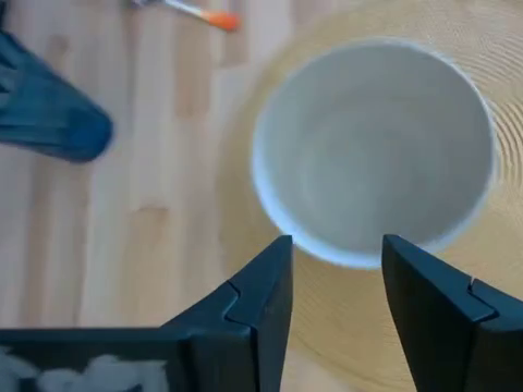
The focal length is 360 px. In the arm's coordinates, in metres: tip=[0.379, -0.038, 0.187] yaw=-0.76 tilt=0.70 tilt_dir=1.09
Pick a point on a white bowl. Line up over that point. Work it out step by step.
White bowl: at (374, 153)
Going straight down, the gripper lands at: (377, 287)
Offset right in the picture ≈ 0.003 m
Offset up in the picture ≈ 0.113 m
Picture right, in the arm's axes = (cos(yaw), sin(yaw)) = (cos(-0.76), sin(-0.76)) = (0.725, -0.689)
Picture up, in the arm's axes = (-sin(yaw), cos(yaw)) = (0.689, 0.725)
Move = offset right × picture right + offset up × picture up = 0.003 × (0.725, -0.689) + 0.113 × (0.689, 0.725) = (0.080, 0.080) m
Target = tip + move = (0.379, -0.038) + (0.080, 0.080) = (0.459, 0.042) m
Distance to move = √(0.080² + 0.080²) = 0.113 m
Lined up before the move (within 0.02 m)? 0.113 ≥ 0.02, so no
